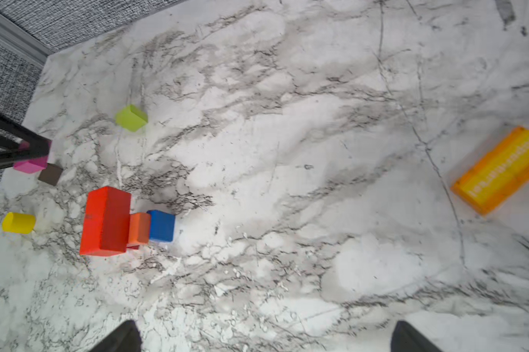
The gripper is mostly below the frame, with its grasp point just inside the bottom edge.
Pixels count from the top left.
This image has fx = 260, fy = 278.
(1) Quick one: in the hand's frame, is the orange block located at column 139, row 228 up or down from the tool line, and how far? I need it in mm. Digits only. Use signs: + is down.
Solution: 65
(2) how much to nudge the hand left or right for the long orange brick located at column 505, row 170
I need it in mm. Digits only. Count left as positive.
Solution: -165
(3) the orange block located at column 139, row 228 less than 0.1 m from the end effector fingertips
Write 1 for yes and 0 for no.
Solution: 0
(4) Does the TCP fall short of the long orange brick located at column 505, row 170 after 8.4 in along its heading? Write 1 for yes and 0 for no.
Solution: 0
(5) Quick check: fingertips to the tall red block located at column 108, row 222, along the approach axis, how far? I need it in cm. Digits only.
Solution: 14.9
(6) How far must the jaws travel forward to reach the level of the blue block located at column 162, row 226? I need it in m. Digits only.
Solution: 0.179
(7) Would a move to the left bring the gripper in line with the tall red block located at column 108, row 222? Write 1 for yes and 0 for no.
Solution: 1
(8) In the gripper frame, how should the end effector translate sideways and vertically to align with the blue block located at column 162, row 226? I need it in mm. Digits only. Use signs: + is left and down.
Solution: 113, 76
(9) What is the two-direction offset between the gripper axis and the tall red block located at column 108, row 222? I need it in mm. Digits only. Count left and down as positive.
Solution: 150, 51
